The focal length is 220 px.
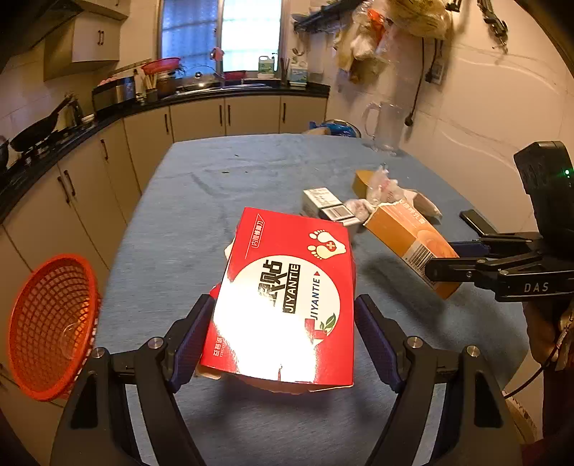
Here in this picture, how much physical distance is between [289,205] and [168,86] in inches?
66.62

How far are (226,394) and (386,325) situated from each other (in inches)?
4.81

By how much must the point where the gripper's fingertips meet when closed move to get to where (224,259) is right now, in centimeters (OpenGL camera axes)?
(-6.5, 1.3, -9.6)

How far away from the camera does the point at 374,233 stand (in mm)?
192

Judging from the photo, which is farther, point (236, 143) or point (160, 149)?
point (160, 149)

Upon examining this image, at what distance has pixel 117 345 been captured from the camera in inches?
5.30

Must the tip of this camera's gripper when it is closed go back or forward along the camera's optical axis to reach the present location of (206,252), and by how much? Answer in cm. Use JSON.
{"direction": "forward", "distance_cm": 10.0}

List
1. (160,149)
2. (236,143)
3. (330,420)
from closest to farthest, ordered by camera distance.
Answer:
(330,420) < (236,143) < (160,149)

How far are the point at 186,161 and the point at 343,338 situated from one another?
449 mm

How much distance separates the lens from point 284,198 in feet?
1.063

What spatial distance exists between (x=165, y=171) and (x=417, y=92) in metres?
0.876

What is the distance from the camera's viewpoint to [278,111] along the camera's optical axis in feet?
4.298

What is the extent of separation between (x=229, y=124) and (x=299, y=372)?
150.5 centimetres

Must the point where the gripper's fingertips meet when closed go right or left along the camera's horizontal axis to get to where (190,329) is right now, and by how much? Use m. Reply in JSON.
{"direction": "left", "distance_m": 0.041}

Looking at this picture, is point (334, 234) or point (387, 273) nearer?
point (334, 234)

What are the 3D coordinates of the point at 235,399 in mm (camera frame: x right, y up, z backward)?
(-36, -115, -124)

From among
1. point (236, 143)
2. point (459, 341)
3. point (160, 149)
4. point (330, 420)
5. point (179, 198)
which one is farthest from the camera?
point (160, 149)

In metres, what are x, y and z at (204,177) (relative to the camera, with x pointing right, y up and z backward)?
(-0.144, 0.107, -0.360)

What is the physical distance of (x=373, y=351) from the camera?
0.084 metres

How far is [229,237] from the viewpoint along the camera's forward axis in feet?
0.830

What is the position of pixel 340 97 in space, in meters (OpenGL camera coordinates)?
(0.343, 0.892, -1.153)

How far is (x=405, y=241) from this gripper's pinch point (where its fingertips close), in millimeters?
117

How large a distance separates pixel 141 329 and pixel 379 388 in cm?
20.6

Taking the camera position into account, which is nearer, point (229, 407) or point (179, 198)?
point (229, 407)

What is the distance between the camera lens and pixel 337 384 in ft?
0.272

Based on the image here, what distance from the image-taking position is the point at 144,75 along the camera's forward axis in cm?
108.9

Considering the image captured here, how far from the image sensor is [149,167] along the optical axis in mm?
1321
